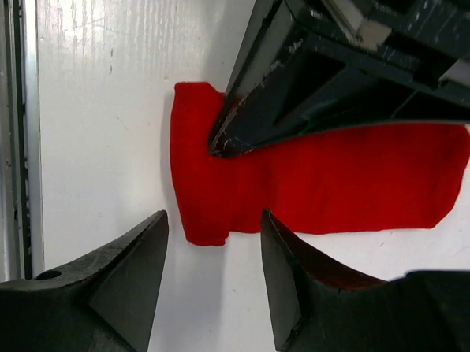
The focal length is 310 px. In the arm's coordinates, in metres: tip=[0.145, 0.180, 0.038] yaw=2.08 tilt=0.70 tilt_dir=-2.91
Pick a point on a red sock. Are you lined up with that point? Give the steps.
Red sock: pixel (381, 177)
Going straight down, the gripper lands at: (207, 208)
Offset right in the picture ≈ 0.112 m
Offset up in the picture ≈ 0.011 m
Picture right, in the arm's axes = (cos(yaw), sin(yaw)) = (cos(2.08), sin(2.08)) = (-0.487, 0.873)
Picture up, in the arm's axes = (-sin(yaw), cos(yaw)) = (-0.873, -0.487)
Move = offset right * picture right + offset up * picture up = 0.112 * (-0.487, 0.873) + 0.011 * (-0.873, -0.487) = (-0.064, 0.092) m
Goal = tip + move = (0.145, 0.180) + (-0.064, 0.092) = (0.081, 0.272) m
Length of the move = sqrt((-0.064)^2 + 0.092^2) = 0.112 m
Lined up (within 0.02 m)? 0.112 >= 0.02, so no
